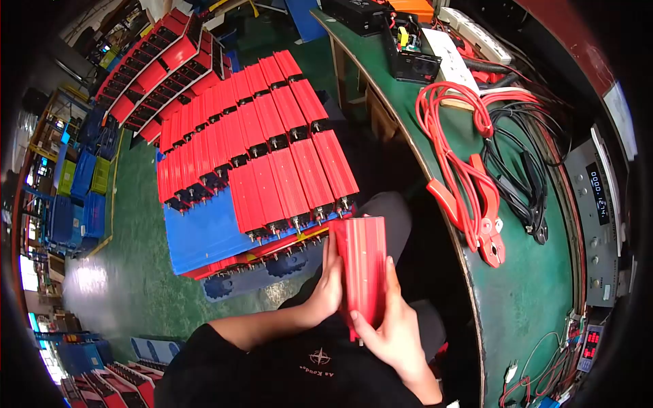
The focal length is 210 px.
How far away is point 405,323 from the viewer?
0.820 feet

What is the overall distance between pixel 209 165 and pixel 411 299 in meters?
1.121

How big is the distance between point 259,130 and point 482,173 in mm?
611

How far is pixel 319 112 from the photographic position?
58.5cm

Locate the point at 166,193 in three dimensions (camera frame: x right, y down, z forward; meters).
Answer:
(-0.580, -0.051, 0.620)

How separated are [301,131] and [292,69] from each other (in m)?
0.273

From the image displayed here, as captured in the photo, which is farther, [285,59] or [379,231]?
[285,59]

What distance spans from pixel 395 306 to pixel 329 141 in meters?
0.456

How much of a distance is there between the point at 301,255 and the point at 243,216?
598 millimetres

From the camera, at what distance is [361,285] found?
12.46 inches

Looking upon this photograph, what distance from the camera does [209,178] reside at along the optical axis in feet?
2.091

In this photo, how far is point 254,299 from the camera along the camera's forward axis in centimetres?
106.3

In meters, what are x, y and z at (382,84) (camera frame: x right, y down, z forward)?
(0.133, -0.275, 0.399)

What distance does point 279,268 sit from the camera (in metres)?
1.014

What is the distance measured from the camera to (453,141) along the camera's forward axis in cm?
34.7

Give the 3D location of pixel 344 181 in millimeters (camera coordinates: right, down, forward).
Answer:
(57, -66, 535)

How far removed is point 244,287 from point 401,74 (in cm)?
115.2

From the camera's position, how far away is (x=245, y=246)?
688 millimetres

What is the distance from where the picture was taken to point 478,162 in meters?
0.300
